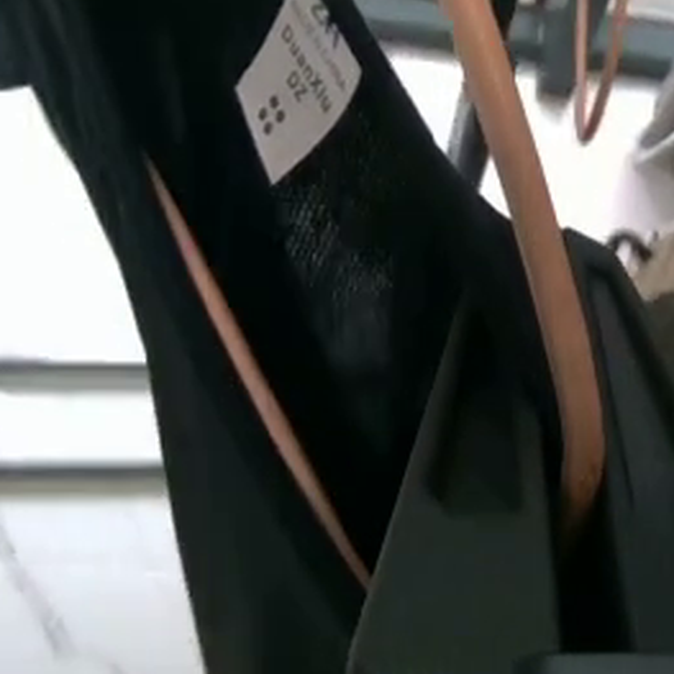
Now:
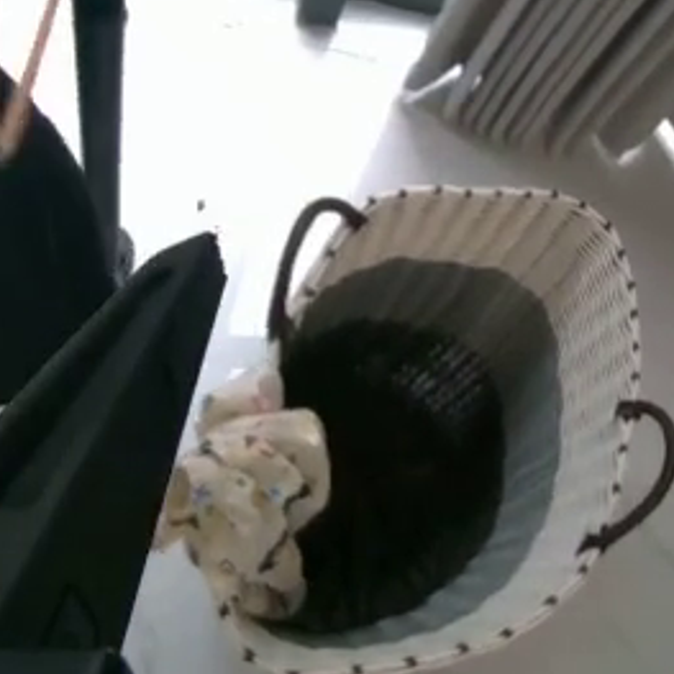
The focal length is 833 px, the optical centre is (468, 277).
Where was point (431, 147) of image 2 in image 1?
[667, 199]
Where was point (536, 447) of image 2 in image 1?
out of view
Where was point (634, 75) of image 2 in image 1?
out of view
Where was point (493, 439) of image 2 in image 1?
out of view
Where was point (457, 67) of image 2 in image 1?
out of view
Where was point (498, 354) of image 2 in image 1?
out of view
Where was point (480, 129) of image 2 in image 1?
out of view
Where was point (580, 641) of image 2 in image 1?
out of view
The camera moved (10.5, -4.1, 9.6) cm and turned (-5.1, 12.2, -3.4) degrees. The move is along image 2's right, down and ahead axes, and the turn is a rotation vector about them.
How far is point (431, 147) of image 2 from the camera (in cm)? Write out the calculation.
In image 1: (667, 199)
Lens distortion: small
With the camera's turn undone = (667, 199) rotated by (5.1, -12.2, 3.4) degrees = (494, 133)
Parallax in x = 494 − 431 = 63 px
Pixels from centre = 494 − 468 = 26 px
Depth = (focal length × move right − pixels from centre × move ahead) ÷ parallax = (833 × 10.5 − 26 × 9.6) ÷ 63 = (8746.5 − 249.6) ÷ 63 = 8496.9 ÷ 63 = 134.9 cm
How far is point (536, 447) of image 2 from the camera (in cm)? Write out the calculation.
In image 1: out of view, so can't triangulate
Depth ≈ 108.1 cm
